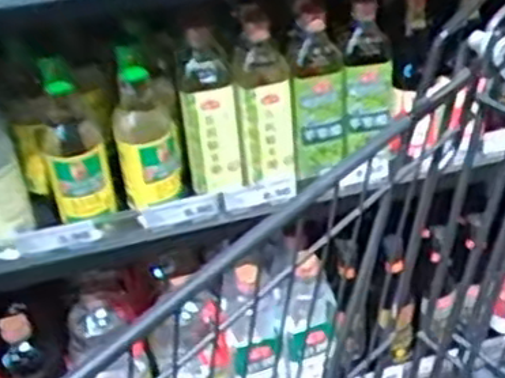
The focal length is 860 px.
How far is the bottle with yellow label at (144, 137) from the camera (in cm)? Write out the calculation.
Opposite edges: (126, 46), (160, 204)
Actual span ≈ 18.5 cm
Apparent span = √((160 - 126)² + (204 - 46)²) = 162 px
Distance from the camera = focal length × actual span / apparent span = 860 × 18.5 / 162 = 98.2 cm
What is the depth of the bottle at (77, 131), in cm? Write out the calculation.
Opposite edges: (54, 58), (90, 219)
Actual span ≈ 18.2 cm
Apparent span = √((90 - 54)² + (219 - 58)²) = 165 px
Distance from the camera = focal length × actual span / apparent span = 860 × 18.2 / 165 = 94.9 cm
